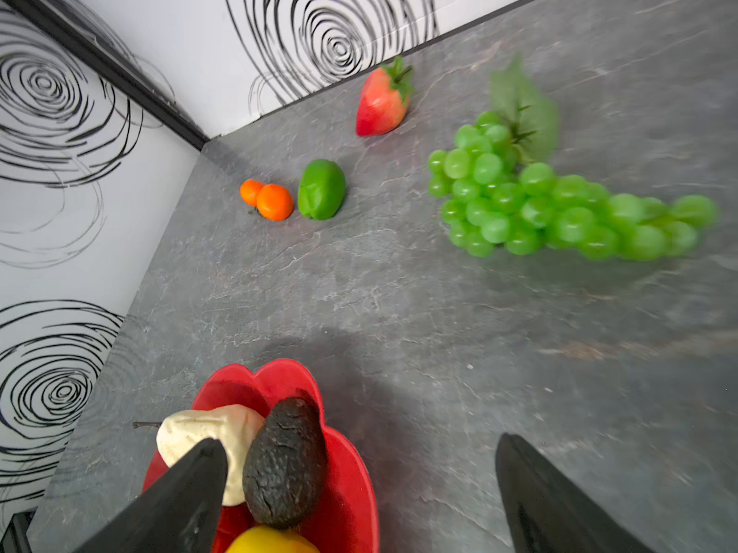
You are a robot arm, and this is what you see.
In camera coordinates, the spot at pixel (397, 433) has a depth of 22.7 cm.
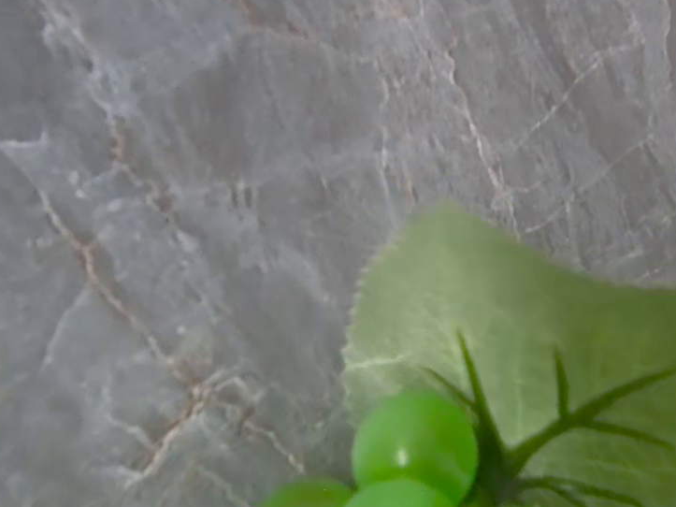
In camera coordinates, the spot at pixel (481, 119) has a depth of 12.8 cm.
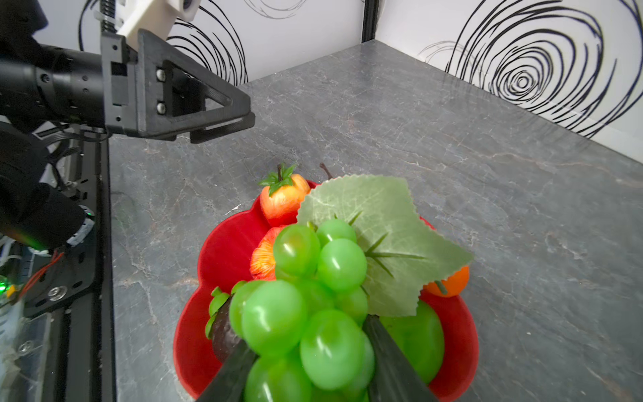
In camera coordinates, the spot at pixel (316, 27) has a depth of 62.0 cm.
